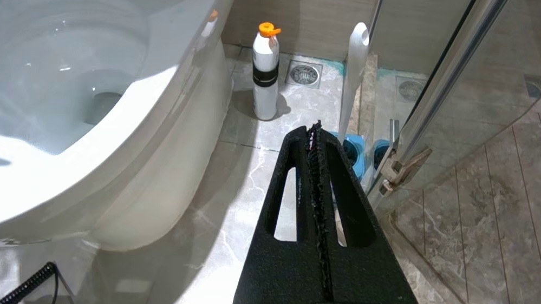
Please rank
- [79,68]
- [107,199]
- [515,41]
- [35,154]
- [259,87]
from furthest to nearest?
[259,87] → [79,68] → [35,154] → [107,199] → [515,41]

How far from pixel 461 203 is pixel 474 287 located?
175mm

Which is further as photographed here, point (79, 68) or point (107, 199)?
point (79, 68)

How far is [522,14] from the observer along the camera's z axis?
0.279 metres

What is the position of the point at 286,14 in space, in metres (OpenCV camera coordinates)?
(0.042, -0.367, 0.930)

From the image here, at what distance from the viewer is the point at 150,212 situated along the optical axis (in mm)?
648

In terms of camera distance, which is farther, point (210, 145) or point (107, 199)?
point (210, 145)

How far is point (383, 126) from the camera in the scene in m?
0.551

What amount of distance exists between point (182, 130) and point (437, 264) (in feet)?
1.841

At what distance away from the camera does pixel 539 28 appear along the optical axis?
303 mm

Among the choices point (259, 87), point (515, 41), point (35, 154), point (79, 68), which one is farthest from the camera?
point (259, 87)

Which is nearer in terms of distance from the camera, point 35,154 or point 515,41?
point 515,41

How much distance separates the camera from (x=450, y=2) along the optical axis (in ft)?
1.140

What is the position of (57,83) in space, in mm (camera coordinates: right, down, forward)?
(-378, -121, 613)

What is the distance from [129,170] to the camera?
43.8 cm

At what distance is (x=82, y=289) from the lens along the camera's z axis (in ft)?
2.231

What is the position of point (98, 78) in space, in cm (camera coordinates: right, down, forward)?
(-32.4, -13.9, 65.3)

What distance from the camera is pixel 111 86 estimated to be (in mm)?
661

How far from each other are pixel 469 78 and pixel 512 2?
7.9cm

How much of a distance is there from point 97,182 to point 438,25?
0.414m

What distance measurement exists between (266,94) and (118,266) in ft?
1.601

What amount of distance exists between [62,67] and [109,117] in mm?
299

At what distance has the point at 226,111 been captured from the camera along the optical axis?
35.79 inches
